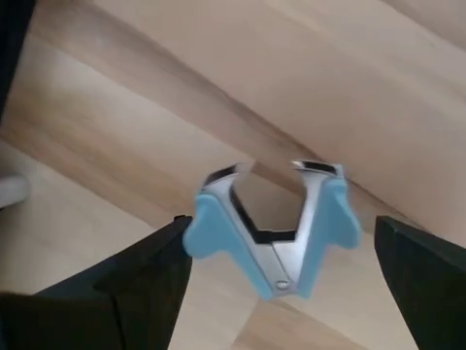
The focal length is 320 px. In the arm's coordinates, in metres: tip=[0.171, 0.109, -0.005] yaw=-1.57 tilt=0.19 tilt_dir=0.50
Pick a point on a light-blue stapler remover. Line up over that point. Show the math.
Light-blue stapler remover: pixel (283, 261)
Spot straight below the gripper: (287, 232)
Error right in the image ≈ -0.001 m
Error up in the image ≈ -0.006 m
Image right, in the arm's axes = (cos(yaw), sin(yaw)) = (cos(-1.57), sin(-1.57)) = (0.001, -1.000)
Image up, in the arm's axes = (-sin(yaw), cos(yaw)) = (1.000, 0.001)
Move = error right × image right + error up × image up = -0.001 × (0.001, -1.000) + (-0.006) × (1.000, 0.001) = (-0.006, 0.001) m
Goal = tip + move = (0.171, 0.109) + (-0.006, 0.001) = (0.165, 0.110) m
Length of the move = √((-0.006)² + 0.001²) = 0.006 m
Lined up already (within 0.02 m)? 0.006 < 0.02, so yes
